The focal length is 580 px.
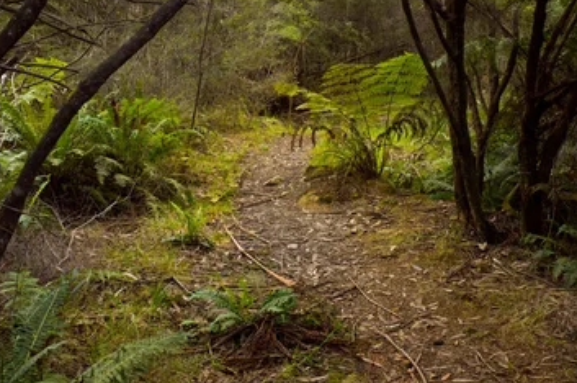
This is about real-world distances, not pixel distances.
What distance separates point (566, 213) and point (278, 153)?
4569 mm

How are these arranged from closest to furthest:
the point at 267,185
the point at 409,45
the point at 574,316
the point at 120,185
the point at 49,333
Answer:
1. the point at 49,333
2. the point at 574,316
3. the point at 120,185
4. the point at 267,185
5. the point at 409,45

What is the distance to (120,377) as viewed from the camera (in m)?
2.09

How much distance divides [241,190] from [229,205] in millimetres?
625

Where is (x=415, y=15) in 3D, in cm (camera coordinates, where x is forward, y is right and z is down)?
(956, 212, -293)

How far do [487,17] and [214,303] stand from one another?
120 inches

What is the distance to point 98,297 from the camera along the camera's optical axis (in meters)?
3.52

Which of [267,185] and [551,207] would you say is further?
[267,185]

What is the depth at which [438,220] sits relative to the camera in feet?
15.8

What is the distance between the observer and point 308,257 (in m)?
4.43

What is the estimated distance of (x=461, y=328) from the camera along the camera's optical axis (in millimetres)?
3423

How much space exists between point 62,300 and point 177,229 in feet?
6.79

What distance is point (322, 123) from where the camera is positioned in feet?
21.2

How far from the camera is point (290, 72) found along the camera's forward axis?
1140 centimetres

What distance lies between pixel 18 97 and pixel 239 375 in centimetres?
331

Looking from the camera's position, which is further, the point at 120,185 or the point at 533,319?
the point at 120,185

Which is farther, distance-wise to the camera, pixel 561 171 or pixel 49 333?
pixel 561 171

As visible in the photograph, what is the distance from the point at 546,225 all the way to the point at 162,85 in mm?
5958

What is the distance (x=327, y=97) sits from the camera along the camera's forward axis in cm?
690

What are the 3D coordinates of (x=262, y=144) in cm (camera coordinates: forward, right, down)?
(862, -39, -70)

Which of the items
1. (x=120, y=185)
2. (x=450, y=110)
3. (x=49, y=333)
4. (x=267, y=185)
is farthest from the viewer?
(x=267, y=185)

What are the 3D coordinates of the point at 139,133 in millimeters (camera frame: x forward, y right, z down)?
(5464, -1412, -553)

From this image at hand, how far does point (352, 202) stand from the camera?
5.57 metres
